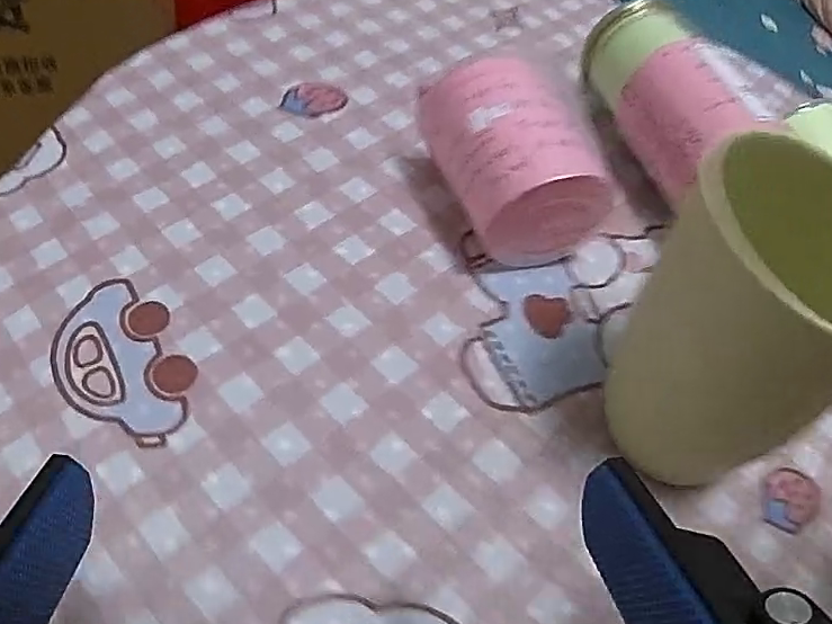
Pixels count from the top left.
How far from the camera would you say the pink cup @ (520, 160) is?
a. 237 mm
b. 121 mm
-> a
What does the pink cup @ (520, 160) measure lengthwise?
a. 84 mm
b. 125 mm
-> a
Camera distance of the beige cup @ (759, 297)?
a. 37 mm
b. 19 mm
c. 72 mm
d. 140 mm
-> d
